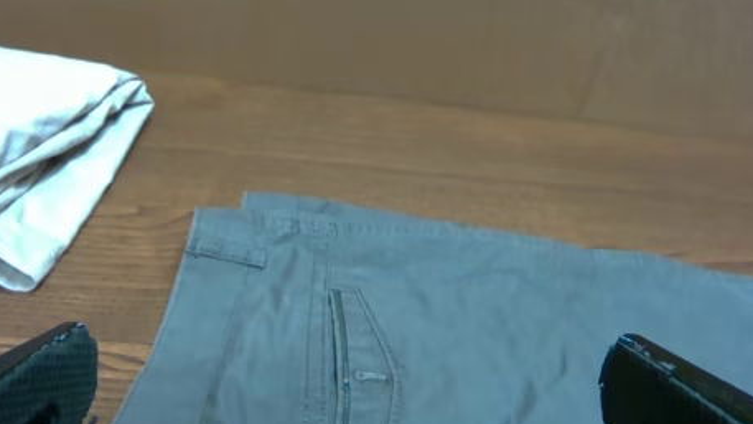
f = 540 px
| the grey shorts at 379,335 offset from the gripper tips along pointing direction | 16.7 centimetres |
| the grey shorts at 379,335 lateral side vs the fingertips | right |
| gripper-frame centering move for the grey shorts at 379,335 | 1.4 centimetres to the right, 15.6 centimetres down |
